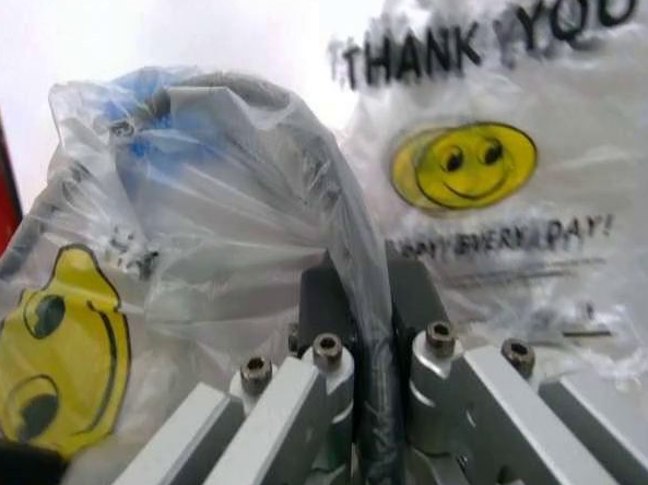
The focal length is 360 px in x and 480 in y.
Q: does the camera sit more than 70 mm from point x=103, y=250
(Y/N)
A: Y
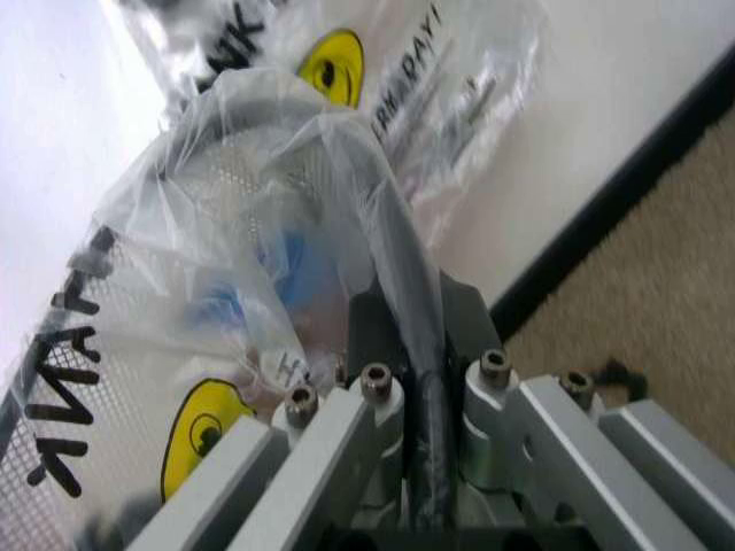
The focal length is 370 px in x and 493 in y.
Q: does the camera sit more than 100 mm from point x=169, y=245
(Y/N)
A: Y
